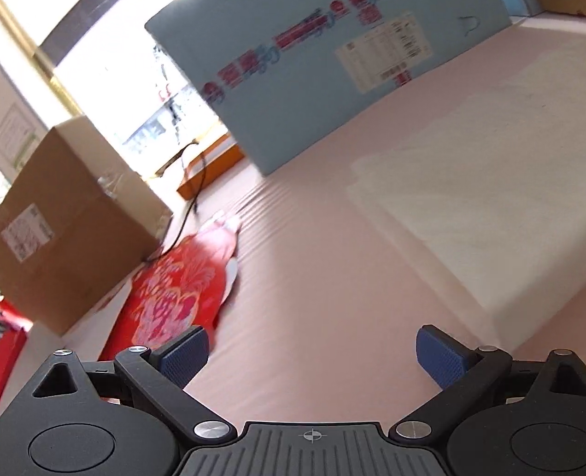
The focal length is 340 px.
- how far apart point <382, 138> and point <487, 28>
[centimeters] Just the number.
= 29.3
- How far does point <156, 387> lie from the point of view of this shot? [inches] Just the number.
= 2.9
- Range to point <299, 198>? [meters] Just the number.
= 0.368
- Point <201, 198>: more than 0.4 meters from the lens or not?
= yes
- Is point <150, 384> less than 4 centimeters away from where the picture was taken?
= no
